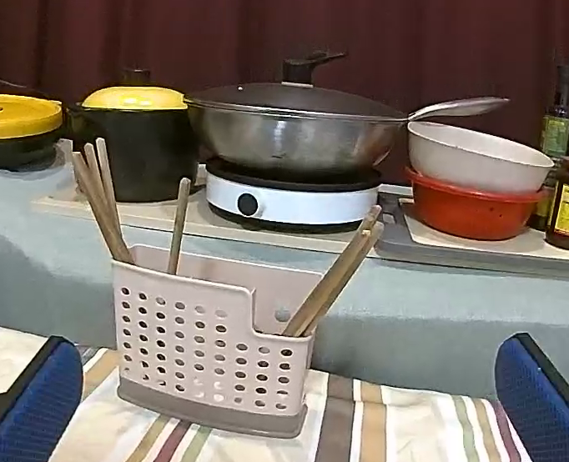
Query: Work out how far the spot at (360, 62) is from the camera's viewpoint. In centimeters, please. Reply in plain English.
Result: The distance between the lens and the spot at (360, 62) is 101.4 cm.
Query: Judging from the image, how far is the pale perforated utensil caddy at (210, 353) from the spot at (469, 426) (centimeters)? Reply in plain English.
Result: distance from the pale perforated utensil caddy at (210, 353) to the spot at (469, 426) is roughly 26.9 cm
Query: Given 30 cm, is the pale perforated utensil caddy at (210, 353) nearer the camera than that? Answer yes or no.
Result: no
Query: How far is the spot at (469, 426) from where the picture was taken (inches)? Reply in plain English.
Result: The spot at (469, 426) has a depth from the camera of 18.6 in.
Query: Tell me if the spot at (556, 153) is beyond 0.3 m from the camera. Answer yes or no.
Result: yes
